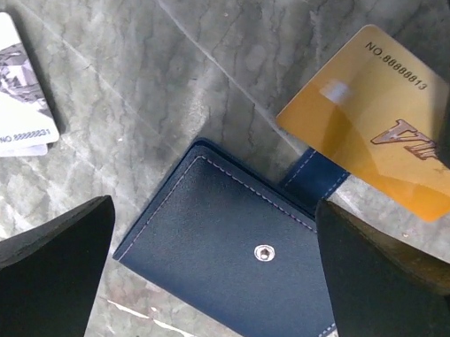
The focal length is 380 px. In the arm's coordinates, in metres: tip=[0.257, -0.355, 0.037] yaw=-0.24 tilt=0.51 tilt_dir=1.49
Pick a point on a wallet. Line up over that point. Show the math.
Wallet: at (219, 242)
Spot straight below the gripper: (217, 192)
Error right in the picture ≈ 0.001 m
Error up in the picture ≈ -0.025 m
Picture right, in the arm's axes = (cos(yaw), sin(yaw)) = (cos(-0.24), sin(-0.24)) = (0.971, -0.238)
Picture up, in the arm's axes = (-sin(yaw), cos(yaw)) = (0.238, 0.971)
Move = error right * picture right + error up * picture up = 0.001 * (0.971, -0.238) + (-0.025) * (0.238, 0.971) = (-0.005, -0.025) m
New position = tip + move = (0.257, -0.355) + (-0.005, -0.025) = (0.252, -0.380) m
Distance to move = sqrt((-0.005)^2 + (-0.025)^2) = 0.025 m
Lined up to begin with (within 0.02 m)? 0.025 >= 0.02, so no
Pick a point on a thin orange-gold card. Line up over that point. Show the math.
Thin orange-gold card: at (365, 112)
Spot straight below the gripper: (217, 192)
Error right in the picture ≈ 0.054 m
Error up in the picture ≈ 0.035 m
Picture right, in the arm's axes = (cos(yaw), sin(yaw)) = (cos(-0.24), sin(-0.24)) = (0.971, -0.238)
Picture up, in the arm's axes = (-sin(yaw), cos(yaw)) = (0.238, 0.971)
Move = error right * picture right + error up * picture up = 0.054 * (0.971, -0.238) + 0.035 * (0.238, 0.971) = (0.061, 0.021) m
New position = tip + move = (0.257, -0.355) + (0.061, 0.021) = (0.318, -0.334) m
Distance to move = sqrt(0.061^2 + 0.021^2) = 0.065 m
Lined up to begin with (within 0.02 m)? 0.065 >= 0.02, so no
